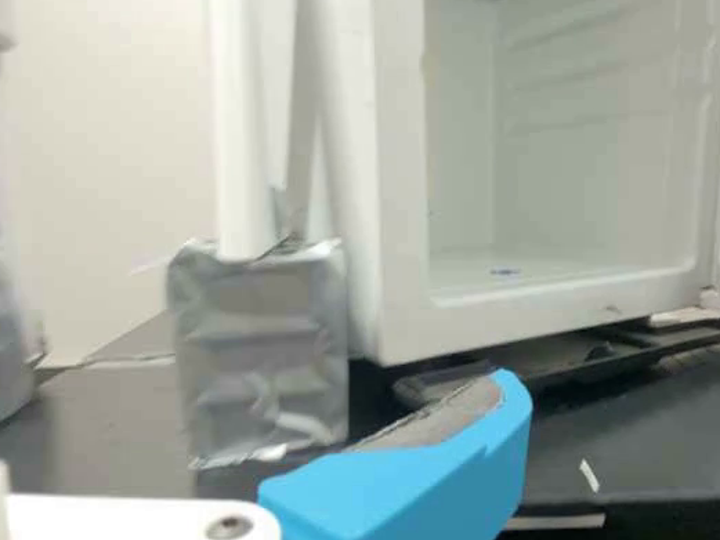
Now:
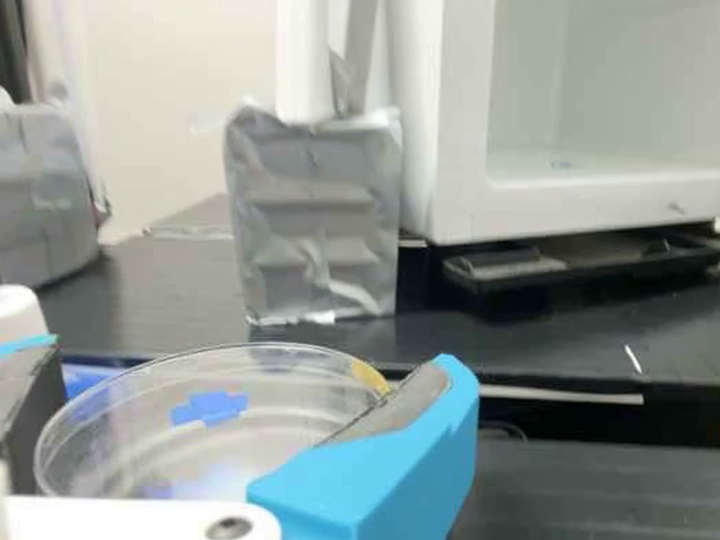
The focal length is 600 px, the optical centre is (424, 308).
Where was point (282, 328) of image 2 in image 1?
[228, 469]
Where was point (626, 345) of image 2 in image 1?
[581, 462]
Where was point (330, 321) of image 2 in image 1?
[279, 456]
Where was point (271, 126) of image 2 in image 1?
[214, 265]
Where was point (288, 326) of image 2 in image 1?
[233, 467]
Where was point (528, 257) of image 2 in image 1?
[477, 370]
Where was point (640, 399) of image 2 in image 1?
[601, 520]
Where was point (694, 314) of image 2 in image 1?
[643, 416]
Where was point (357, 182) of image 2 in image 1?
[302, 313]
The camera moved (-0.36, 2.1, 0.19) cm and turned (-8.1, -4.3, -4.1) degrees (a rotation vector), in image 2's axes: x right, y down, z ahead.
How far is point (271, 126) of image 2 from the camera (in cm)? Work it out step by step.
In image 1: (214, 265)
Lens distortion: small
Without the rotation = (214, 265) rotated by (8.1, 4.3, 4.1) degrees = (266, 167)
Disparity in y = 167 - 126 = 41 px
Pixels from centre = 167 - 308 = -141 px
Depth = (focal length * move down - pixels from centre * move ahead) / disparity = (600 * 2.1 - (-141) * 0.19) / 41 = (1260 - (-26.79)) / 41 = 1286.79 / 41 = 31.4 cm
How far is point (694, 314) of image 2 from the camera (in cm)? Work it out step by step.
In image 1: (643, 416)
Lens distortion: small
Without the rotation = (643, 416) rotated by (8.1, 4.3, 4.1) degrees = (686, 349)
Disparity in y = 349 - 314 = 35 px
Pixels from centre = 349 - 308 = 41 px
Depth = (focal length * move down - pixels from centre * move ahead) / disparity = (600 * 2.1 - 41 * 0.19) / 35 = (1260 - 7.79) / 35 = 1252.21 / 35 = 35.8 cm
